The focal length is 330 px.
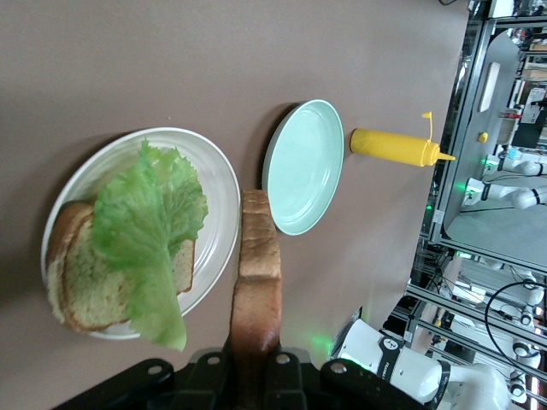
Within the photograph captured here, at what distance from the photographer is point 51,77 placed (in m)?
0.23

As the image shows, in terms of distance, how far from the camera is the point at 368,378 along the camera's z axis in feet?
0.34

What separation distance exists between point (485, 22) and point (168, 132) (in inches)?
74.53

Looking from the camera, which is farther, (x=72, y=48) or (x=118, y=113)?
(x=118, y=113)

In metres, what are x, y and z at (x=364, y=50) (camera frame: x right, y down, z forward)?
(0.159, -0.285, 0.593)

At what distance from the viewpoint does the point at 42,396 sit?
0.934 feet

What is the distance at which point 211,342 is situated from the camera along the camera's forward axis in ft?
1.49

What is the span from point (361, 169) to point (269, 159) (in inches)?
14.24

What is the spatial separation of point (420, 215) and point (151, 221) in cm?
136.6

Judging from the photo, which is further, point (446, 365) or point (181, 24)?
point (446, 365)

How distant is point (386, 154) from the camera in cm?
61.2

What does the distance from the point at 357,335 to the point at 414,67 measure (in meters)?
0.73

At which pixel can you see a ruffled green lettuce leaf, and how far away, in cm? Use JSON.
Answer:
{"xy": [150, 231], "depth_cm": 25.9}

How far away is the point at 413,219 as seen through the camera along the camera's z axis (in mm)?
1306

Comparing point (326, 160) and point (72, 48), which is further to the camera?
point (326, 160)

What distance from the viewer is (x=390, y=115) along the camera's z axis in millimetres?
784

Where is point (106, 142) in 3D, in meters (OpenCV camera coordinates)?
(-0.141, -0.055, 0.273)

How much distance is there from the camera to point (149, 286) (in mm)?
259
